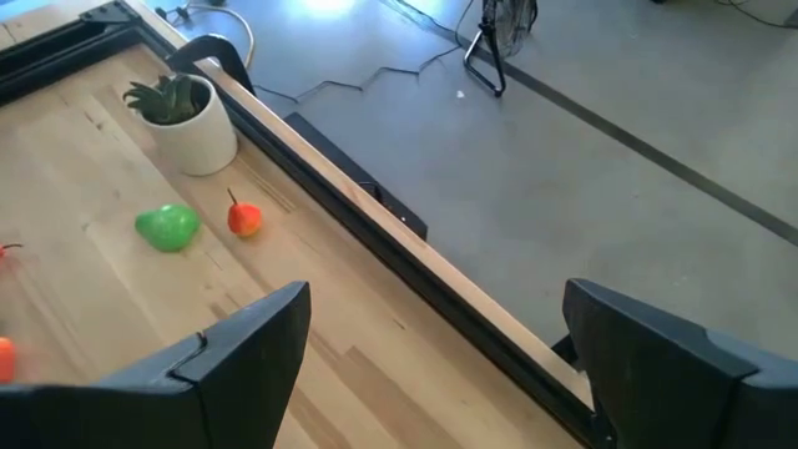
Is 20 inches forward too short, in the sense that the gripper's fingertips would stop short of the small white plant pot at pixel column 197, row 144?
no

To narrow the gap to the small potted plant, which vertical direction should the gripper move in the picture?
up

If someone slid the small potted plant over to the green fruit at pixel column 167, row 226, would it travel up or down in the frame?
down

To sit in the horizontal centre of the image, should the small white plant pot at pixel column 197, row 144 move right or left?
right

